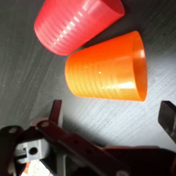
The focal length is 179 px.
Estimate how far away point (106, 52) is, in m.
0.176
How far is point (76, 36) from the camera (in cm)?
19.1
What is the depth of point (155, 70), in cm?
23.2
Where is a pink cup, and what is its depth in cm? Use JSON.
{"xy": [73, 25], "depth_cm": 18.0}
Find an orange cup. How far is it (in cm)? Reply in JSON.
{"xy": [103, 72], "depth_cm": 17.7}
